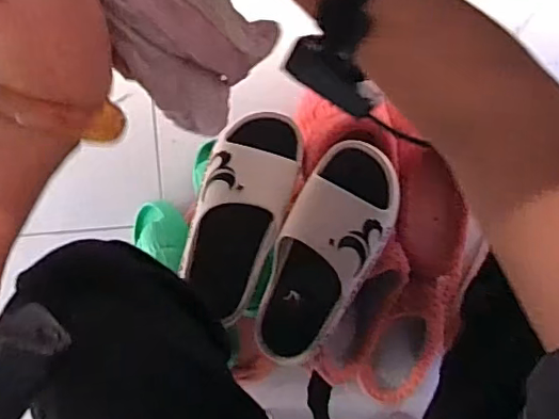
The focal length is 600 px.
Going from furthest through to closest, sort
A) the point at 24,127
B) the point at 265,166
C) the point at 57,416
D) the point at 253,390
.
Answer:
the point at 253,390 > the point at 265,166 > the point at 57,416 > the point at 24,127

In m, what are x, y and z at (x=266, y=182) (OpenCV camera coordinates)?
(-0.014, -0.029, 0.649)

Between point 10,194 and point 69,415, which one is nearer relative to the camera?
point 10,194

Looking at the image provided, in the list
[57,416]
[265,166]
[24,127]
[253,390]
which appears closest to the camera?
[24,127]

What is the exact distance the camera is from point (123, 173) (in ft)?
2.64

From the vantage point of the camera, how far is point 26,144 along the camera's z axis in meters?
0.26

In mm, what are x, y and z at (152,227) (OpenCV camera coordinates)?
(-157, 22, 742)

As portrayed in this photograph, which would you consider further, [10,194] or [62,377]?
[62,377]

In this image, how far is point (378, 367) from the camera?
0.80 meters

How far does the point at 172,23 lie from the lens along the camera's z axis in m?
0.26

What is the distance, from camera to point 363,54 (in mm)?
370

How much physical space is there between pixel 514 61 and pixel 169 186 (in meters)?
0.56

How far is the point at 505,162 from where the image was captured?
1.034ft

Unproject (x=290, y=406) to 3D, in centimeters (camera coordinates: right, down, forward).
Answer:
(1.5, 26.3, 79.9)

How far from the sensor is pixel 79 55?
0.24 m

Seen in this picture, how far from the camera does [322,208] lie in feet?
2.03

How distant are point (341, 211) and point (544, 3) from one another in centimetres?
50.2

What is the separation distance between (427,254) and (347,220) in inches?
5.66

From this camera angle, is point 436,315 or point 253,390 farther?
point 253,390

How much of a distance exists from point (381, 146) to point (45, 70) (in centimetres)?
46.6

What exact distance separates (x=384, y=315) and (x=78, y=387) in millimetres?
418

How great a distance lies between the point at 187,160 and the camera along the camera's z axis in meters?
0.81

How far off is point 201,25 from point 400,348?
618 millimetres
